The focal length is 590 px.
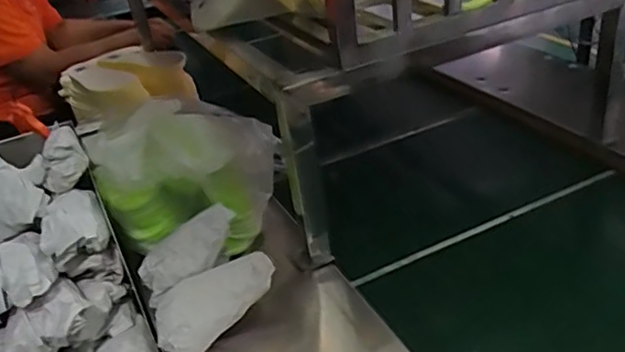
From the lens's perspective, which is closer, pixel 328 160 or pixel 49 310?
pixel 49 310

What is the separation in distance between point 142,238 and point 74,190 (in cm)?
12.0

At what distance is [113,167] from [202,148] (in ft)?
0.391

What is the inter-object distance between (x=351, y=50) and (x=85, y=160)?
0.369 m

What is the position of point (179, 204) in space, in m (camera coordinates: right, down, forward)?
(-0.184, 0.040, 0.815)

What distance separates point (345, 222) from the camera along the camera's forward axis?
3.899ft

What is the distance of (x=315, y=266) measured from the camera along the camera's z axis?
2.580ft

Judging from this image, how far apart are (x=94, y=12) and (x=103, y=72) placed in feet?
3.901

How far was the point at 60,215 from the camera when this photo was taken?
0.707 metres

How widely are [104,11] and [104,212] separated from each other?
5.368 ft

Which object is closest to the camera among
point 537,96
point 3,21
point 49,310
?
point 49,310

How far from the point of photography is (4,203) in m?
0.723

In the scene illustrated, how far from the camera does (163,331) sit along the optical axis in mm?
645

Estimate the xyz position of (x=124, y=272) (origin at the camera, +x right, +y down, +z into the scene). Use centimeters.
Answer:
(-23.4, 12.0, 73.5)

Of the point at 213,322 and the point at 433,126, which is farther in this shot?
the point at 433,126

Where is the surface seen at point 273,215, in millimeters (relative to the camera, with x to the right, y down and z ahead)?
(-59, 60, 889)

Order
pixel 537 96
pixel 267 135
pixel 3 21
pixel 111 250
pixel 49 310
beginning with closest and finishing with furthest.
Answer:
pixel 49 310 < pixel 111 250 < pixel 267 135 < pixel 537 96 < pixel 3 21

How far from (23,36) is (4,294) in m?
1.121

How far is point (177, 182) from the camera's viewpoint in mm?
794

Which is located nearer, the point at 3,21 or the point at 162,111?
the point at 162,111

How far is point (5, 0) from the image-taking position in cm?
164.0

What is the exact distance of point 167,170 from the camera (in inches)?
30.80

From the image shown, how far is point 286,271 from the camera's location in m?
0.901
